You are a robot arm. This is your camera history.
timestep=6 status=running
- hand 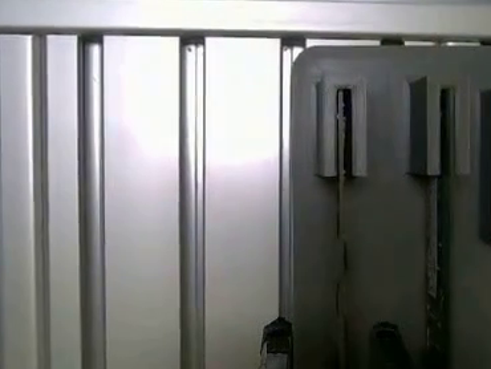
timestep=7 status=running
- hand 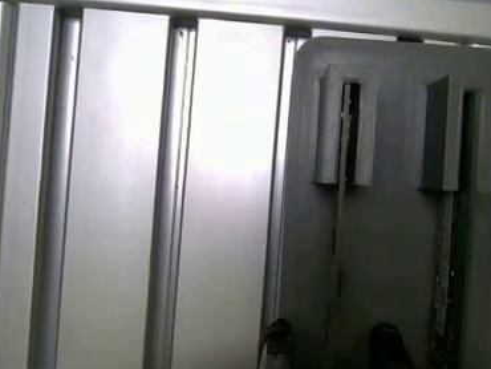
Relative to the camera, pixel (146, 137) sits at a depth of 182 mm.
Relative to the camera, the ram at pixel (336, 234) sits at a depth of 167 mm.
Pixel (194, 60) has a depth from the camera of 183 mm.
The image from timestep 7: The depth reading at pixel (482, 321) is 168 mm.
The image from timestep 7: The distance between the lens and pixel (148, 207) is 182 mm.
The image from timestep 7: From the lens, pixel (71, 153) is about 183 mm away.
